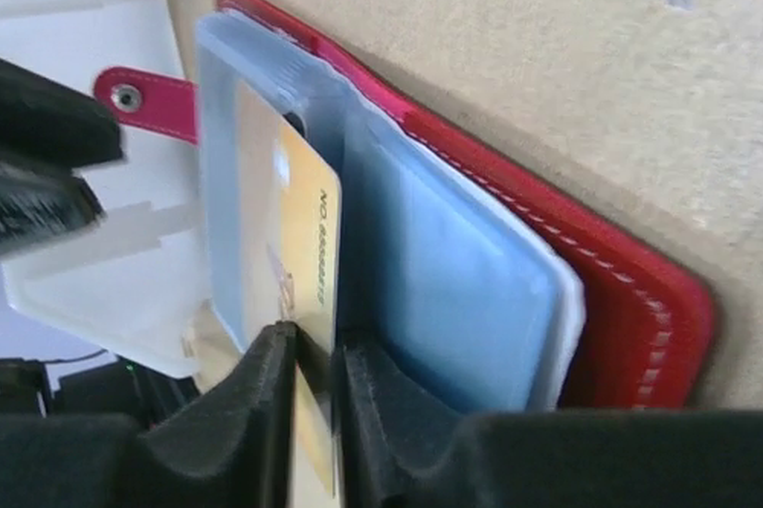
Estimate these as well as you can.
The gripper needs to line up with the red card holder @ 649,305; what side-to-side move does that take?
It's 4.0 centimetres right.
